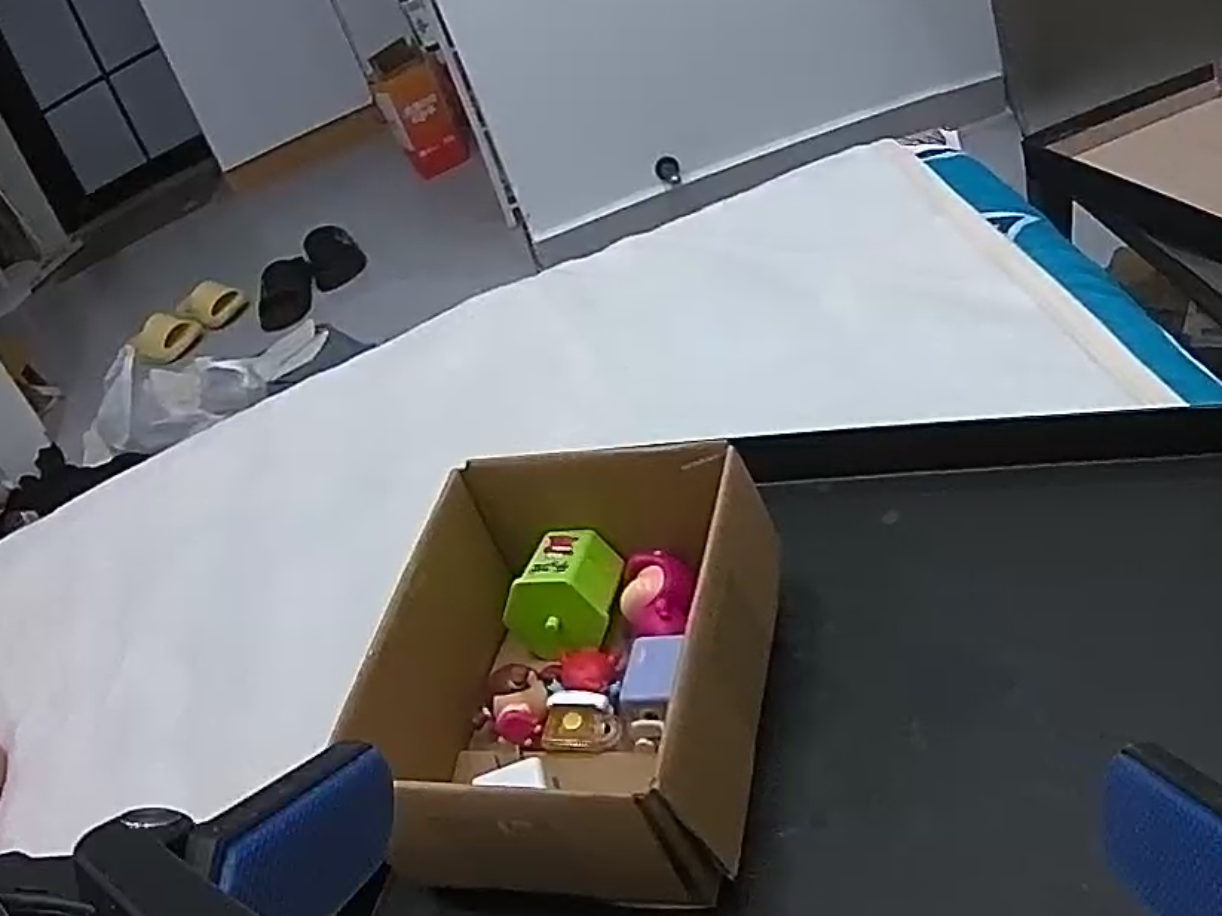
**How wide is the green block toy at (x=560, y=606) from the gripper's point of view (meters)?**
0.050 m.

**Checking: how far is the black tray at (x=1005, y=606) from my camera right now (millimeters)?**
520 mm.

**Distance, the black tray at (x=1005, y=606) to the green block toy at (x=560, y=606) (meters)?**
0.215 m.

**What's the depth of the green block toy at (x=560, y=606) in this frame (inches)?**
21.1 in.

